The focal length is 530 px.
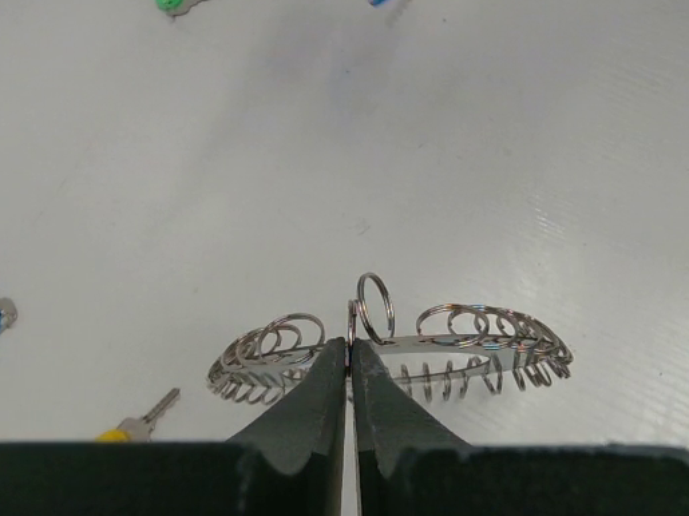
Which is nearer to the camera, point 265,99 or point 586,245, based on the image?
point 586,245

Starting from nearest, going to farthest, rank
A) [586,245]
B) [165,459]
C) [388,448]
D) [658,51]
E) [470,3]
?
[165,459] → [388,448] → [586,245] → [658,51] → [470,3]

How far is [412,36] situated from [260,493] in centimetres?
38.5

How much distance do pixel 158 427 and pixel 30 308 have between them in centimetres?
13.2

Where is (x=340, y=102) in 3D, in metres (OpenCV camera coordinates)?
(-0.003, -0.108, 0.372)

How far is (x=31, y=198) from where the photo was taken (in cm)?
39.4

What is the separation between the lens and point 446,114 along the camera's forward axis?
0.356 m

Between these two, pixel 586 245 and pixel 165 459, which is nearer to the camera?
pixel 165 459

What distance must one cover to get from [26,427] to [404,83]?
343mm

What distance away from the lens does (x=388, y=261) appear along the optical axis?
0.332 metres

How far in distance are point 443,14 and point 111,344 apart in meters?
0.323

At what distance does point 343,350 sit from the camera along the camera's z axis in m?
0.134

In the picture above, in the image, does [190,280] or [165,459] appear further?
[190,280]

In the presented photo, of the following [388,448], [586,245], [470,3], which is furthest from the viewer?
[470,3]

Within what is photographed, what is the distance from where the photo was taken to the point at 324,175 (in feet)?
1.174

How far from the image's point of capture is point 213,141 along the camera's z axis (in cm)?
38.1

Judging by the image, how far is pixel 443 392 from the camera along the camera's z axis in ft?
0.993

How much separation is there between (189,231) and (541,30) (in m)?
0.277

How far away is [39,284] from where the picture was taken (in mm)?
371

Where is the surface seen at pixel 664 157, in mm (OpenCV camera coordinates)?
(197, -62, 322)

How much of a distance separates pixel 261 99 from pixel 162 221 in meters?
0.112

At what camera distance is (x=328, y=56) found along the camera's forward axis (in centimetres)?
38.5

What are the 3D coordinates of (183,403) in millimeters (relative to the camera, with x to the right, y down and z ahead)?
(-101, 92, 328)
